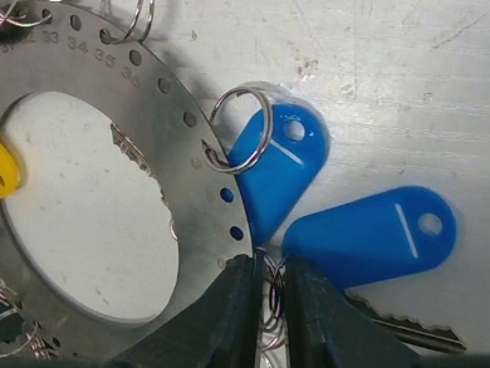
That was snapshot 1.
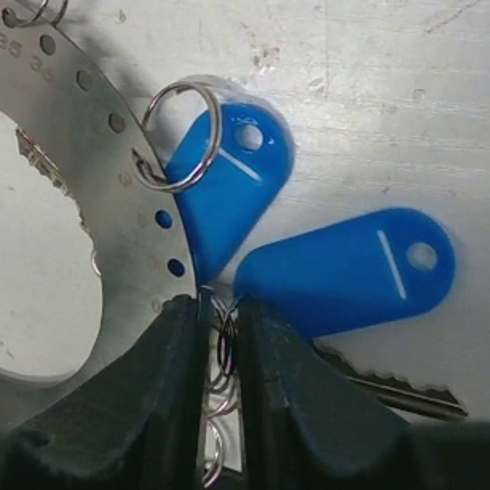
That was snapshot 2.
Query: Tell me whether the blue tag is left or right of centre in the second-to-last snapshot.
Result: right
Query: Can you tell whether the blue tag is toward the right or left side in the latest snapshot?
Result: right
